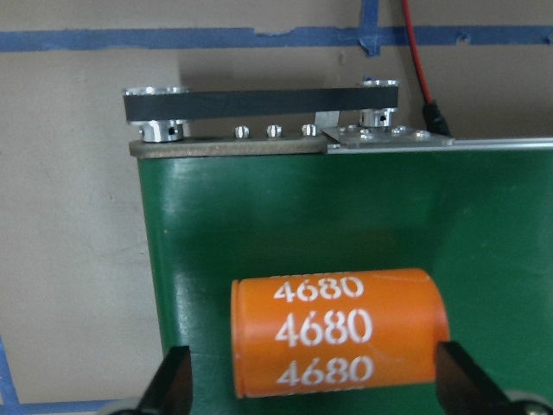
Q1. From the camera, how far is the orange cylinder?
(A) 267 mm (B) 156 mm
A1. B

Q2. How big is the sideways gap from the hand to the orange cylinder, and which way?
(A) left by 21 mm (B) right by 21 mm
A2. B

